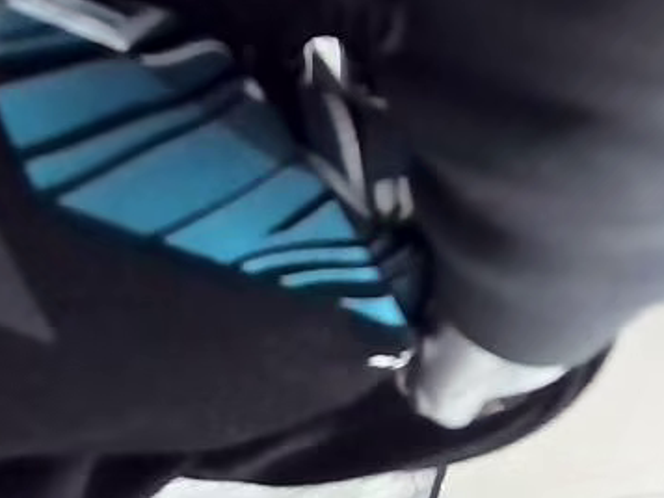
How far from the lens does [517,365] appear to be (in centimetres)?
7.2

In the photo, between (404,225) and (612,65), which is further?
(404,225)

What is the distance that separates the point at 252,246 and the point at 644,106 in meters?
0.042

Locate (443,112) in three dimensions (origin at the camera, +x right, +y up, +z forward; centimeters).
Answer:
(1.1, 1.3, 5.9)

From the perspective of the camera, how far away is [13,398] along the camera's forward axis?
0.086m

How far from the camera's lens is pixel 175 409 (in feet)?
0.238

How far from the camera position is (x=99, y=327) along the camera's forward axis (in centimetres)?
8.0

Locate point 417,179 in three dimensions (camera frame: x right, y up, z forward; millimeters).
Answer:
(10, 8, 66)

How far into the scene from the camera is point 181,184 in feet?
0.220

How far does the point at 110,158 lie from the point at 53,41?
1.3 centimetres

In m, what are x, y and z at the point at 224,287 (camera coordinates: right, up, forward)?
(-0.013, -0.005, 0.068)

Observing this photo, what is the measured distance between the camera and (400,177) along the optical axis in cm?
7.4

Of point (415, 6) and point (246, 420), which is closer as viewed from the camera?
point (415, 6)

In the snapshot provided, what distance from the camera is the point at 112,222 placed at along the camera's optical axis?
6.5cm

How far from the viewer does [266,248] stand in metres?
0.068

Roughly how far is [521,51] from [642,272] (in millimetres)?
27

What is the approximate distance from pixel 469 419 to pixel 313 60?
0.054m

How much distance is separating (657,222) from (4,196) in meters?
0.070

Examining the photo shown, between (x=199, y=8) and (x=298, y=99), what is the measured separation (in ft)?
0.050

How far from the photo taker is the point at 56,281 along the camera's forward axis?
8.3cm
